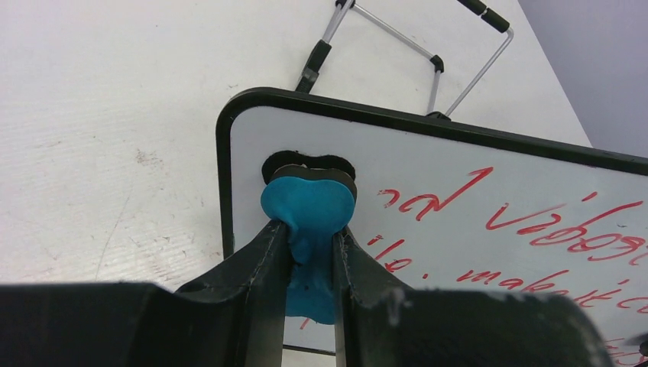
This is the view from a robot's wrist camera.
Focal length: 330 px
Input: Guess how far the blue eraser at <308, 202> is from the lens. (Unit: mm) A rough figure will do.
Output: ~125 millimetres
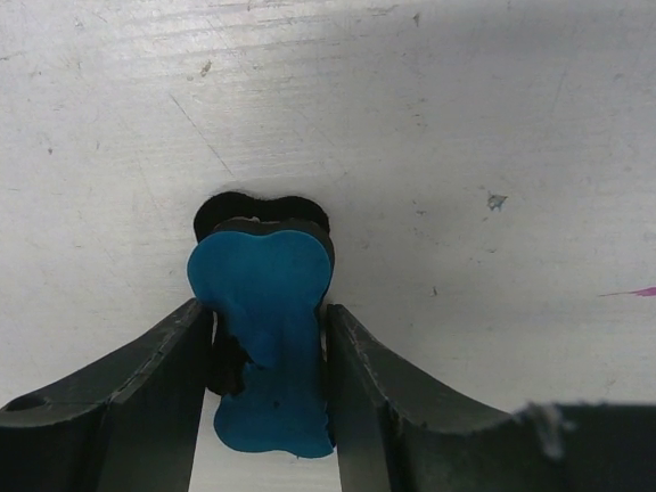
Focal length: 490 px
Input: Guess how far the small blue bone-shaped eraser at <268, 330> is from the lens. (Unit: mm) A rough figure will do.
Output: ~128 millimetres
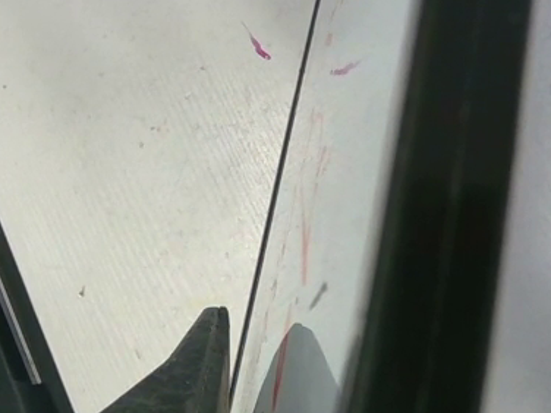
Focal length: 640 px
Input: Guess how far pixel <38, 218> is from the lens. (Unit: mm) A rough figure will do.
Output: ~375 millimetres
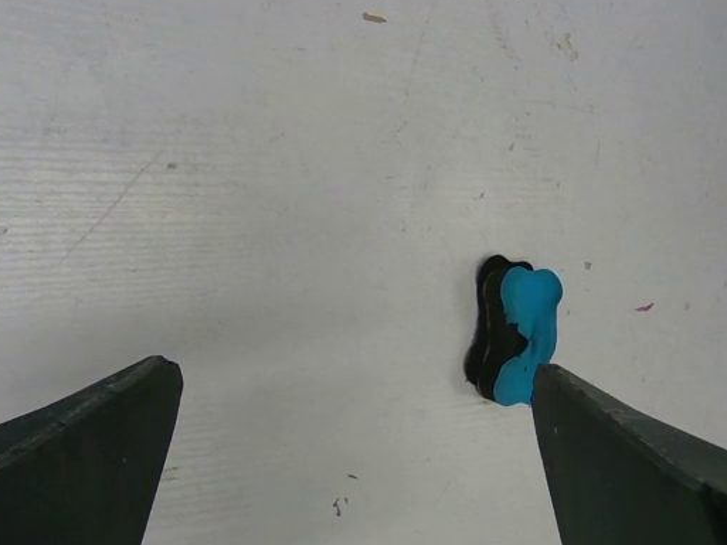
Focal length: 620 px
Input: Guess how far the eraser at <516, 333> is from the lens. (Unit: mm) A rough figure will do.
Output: ~313 millimetres
